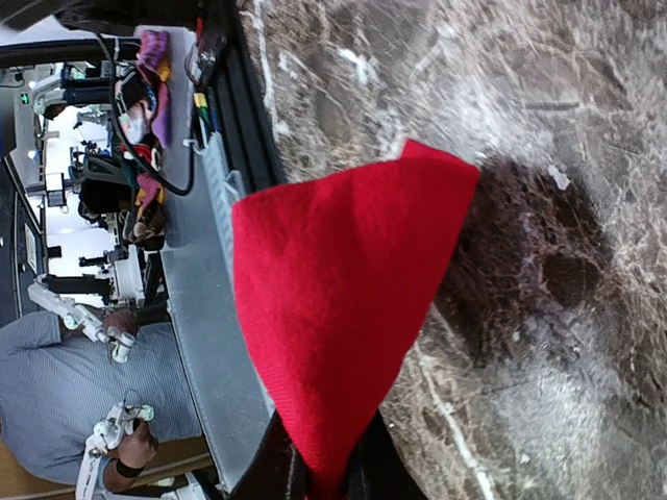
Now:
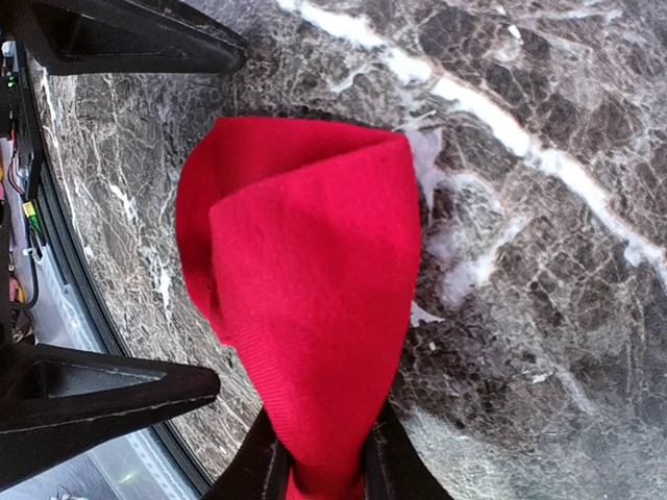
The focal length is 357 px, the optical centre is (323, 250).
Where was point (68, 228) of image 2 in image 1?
[255, 107]
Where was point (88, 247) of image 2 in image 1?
[281, 123]
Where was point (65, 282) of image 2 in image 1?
[232, 169]
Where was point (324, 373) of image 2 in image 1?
moved
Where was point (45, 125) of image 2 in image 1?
[243, 10]
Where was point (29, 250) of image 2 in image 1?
[190, 141]
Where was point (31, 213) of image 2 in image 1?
[202, 104]
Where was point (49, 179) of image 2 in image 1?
[239, 62]
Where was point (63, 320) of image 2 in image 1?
[214, 212]
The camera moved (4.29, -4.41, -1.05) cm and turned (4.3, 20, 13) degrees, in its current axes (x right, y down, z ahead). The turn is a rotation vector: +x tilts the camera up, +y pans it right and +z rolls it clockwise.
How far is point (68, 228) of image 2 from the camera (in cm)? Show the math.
Same point in image 1: (255, 107)
Lens distortion: too large to triangulate
Depth ≈ 21.3 cm
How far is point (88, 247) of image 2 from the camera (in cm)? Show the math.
Same point in image 1: (281, 123)
Lens distortion: too large to triangulate
Depth ≈ 19.6 cm
